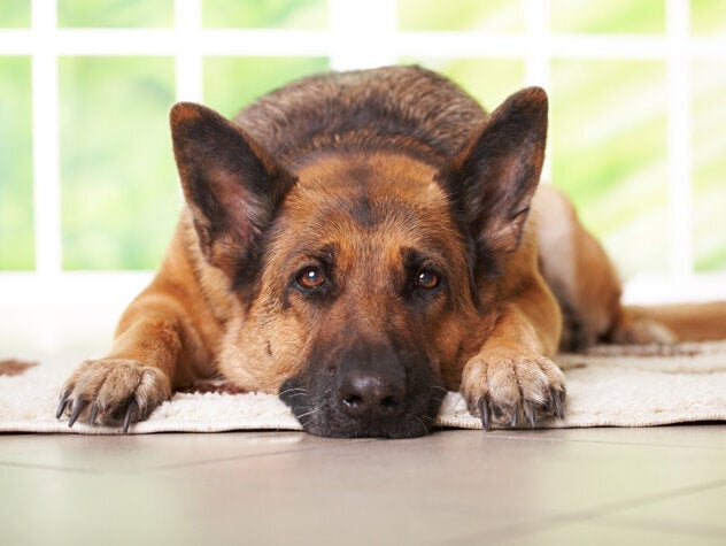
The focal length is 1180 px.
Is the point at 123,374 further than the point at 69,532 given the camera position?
Yes

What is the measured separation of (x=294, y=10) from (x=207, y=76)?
2.11ft

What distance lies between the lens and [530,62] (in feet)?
23.0

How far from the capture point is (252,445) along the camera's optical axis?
88.2 inches

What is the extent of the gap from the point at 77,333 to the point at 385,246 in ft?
11.9

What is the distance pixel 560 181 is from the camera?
7137 millimetres

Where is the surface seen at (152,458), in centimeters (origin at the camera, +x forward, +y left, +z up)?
(208, 37, -33)

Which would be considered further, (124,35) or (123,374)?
(124,35)

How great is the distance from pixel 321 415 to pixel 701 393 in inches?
33.5

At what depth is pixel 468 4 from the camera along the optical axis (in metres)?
7.08

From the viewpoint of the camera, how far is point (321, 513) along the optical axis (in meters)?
1.52

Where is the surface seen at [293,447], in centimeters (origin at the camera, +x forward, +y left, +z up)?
(222, 13, -33)

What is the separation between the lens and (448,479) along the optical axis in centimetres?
179

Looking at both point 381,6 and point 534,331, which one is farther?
point 381,6

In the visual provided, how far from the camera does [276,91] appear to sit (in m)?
3.80

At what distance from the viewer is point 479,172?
3000mm

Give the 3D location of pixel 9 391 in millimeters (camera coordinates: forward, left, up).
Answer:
(2850, 853, -286)

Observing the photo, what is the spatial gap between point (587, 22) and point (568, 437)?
5.32m

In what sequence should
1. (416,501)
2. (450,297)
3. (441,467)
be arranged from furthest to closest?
(450,297), (441,467), (416,501)

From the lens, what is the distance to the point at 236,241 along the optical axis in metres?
3.04

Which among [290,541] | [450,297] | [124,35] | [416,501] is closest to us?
[290,541]

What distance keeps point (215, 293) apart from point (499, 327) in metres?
0.78

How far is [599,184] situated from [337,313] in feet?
16.0
